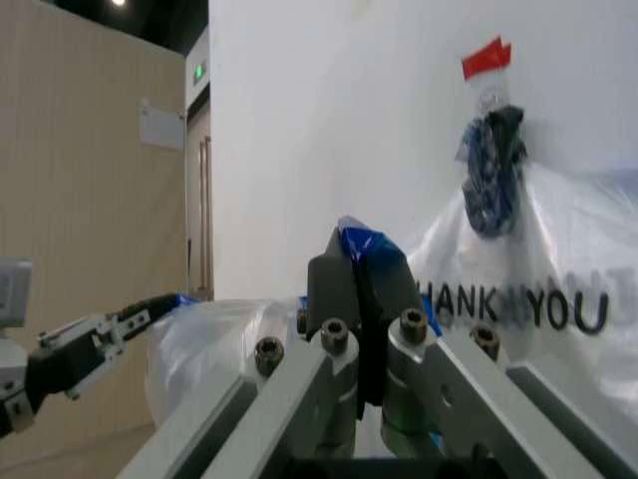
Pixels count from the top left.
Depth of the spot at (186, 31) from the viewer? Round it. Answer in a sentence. Seen from the camera, the spot at (186, 31) lies at a depth of 4.1 m.
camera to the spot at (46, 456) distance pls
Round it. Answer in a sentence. The camera is separated from the spot at (46, 456) by 1.6 m.
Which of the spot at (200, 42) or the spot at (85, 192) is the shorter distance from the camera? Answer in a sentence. Out of the spot at (200, 42) and the spot at (85, 192), closest to the camera is the spot at (85, 192).
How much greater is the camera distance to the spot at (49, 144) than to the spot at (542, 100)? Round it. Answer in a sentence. Compared with the spot at (542, 100), the spot at (49, 144) is farther from the lens by 1.4 m.
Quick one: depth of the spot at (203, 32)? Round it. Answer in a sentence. Relative to the camera, the spot at (203, 32) sits at a depth of 3.9 m.
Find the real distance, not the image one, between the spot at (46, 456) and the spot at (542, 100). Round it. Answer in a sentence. The distance separating the spot at (46, 456) and the spot at (542, 100) is roughly 2.2 m.
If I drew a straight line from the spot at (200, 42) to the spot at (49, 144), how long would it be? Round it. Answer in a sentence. The 3D distance between the spot at (200, 42) and the spot at (49, 144) comes to 2.6 m.
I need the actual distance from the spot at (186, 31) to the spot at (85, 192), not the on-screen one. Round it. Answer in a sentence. A string stretched from the spot at (186, 31) to the spot at (85, 192) would measure 2.9 m.
